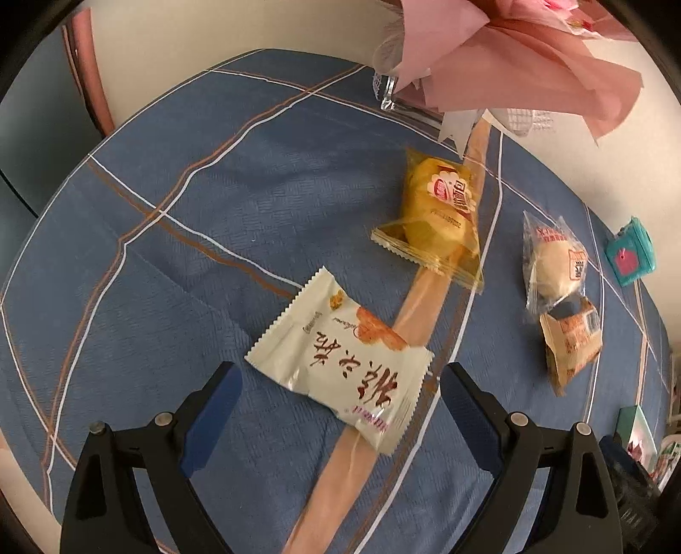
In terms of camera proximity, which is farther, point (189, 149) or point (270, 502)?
point (189, 149)

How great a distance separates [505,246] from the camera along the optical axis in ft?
0.64

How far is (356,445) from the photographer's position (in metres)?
0.12

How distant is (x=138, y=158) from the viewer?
6.84 inches

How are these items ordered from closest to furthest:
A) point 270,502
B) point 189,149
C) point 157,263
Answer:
point 270,502 → point 157,263 → point 189,149

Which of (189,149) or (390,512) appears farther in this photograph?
(189,149)

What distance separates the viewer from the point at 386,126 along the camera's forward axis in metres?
0.23

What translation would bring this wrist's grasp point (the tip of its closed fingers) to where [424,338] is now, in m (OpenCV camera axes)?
(0.052, -0.007, 0.022)

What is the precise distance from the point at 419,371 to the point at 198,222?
0.17 meters

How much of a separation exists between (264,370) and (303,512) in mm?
85

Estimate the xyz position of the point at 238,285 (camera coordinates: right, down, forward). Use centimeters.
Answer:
(-6.0, -0.4, 14.6)

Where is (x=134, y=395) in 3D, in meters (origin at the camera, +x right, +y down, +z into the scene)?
(-0.121, 0.061, 0.110)

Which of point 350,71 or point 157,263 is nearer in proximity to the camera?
point 157,263

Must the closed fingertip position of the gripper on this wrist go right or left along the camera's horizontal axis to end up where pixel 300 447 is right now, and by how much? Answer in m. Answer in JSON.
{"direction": "left", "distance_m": 0.020}

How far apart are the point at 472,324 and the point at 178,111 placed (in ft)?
1.20

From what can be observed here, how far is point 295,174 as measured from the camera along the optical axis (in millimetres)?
185

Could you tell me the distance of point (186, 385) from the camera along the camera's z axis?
120mm

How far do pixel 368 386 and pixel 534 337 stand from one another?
0.499 feet

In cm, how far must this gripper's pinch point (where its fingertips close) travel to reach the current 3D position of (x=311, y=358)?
1.5

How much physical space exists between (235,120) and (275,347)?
0.23 metres

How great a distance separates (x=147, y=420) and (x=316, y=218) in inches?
6.67

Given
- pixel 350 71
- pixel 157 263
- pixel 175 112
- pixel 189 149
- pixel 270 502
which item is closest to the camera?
pixel 270 502

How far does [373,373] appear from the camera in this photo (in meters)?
0.12

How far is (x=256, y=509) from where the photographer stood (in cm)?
10.0

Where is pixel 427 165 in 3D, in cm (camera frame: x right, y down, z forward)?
(6.2, -8.9, 16.1)

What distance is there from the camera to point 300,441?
12.0cm

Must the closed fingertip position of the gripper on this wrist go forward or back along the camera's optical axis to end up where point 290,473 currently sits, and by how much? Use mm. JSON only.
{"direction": "back", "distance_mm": 18}
